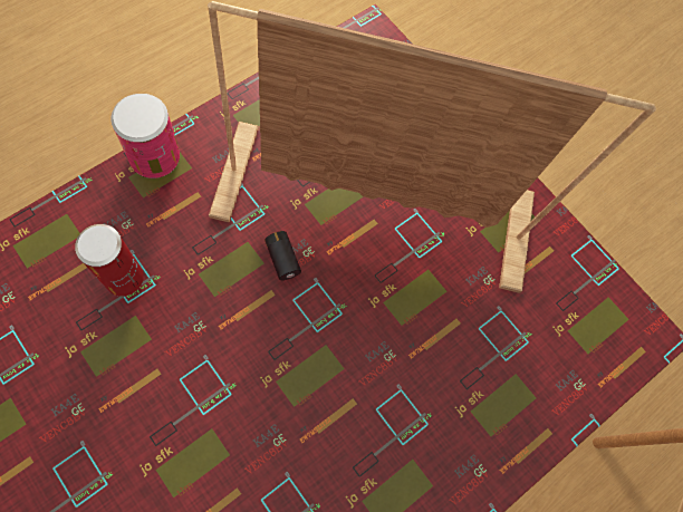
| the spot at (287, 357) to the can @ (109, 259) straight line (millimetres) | 263 |
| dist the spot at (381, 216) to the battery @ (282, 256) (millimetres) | 165 |
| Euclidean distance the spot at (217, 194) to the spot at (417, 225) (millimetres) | 295 |
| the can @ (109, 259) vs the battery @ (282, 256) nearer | can |
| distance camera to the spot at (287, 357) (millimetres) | 796 |
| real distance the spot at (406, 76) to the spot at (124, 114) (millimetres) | 391 |
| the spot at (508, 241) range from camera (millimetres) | 877 |
